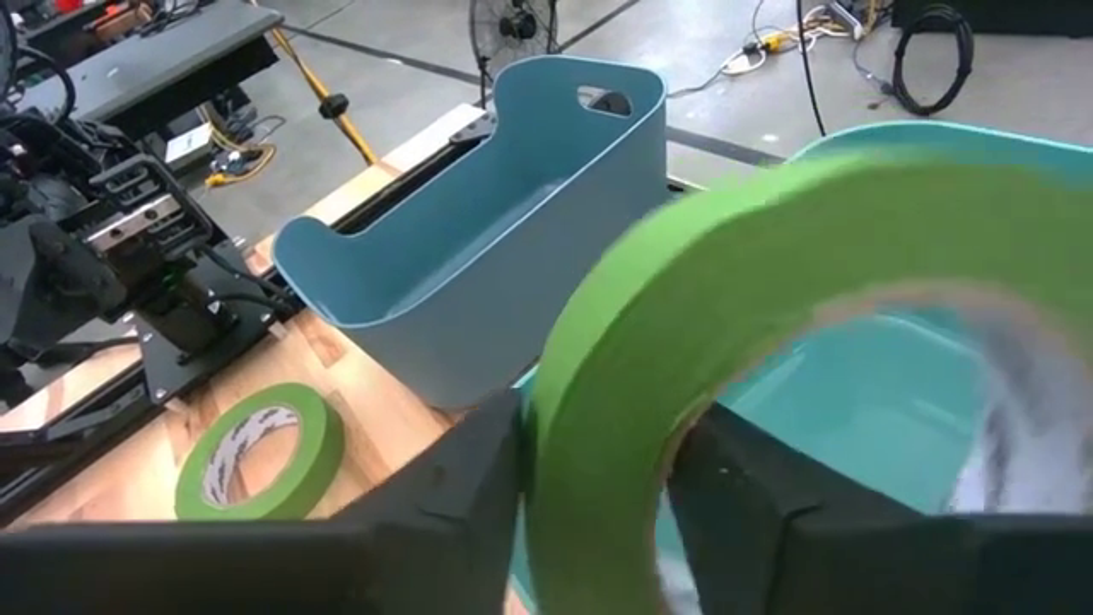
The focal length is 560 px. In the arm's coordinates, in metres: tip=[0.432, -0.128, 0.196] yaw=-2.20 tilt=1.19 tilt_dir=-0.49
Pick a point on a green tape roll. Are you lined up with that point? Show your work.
Green tape roll: pixel (683, 291)
Going straight down, the gripper lands at: (595, 404)
Offset right in the image ~ 0.021 m
Offset up in the image ~ -0.006 m (as if seen from straight overhead; perspective puts the point's pixel above the landing spot)
Image right, in the arm's axes = (cos(yaw), sin(yaw)) = (cos(-2.20), sin(-2.20)) = (-0.589, -0.808)
Image up, in the arm's axes = (-sin(yaw), cos(yaw)) = (0.808, -0.589)
Move = offset right * image right + offset up * image up = 0.021 * (-0.589, -0.808) + (-0.006) * (0.808, -0.589) = (-0.017, -0.013) m
Target = tip + move = (0.432, -0.128) + (-0.017, -0.013) = (0.415, -0.141) m
Distance to move = sqrt((-0.017)**2 + (-0.013)**2) = 0.021 m
Lined up (within 0.02 m)? 0.021 >= 0.02, so no
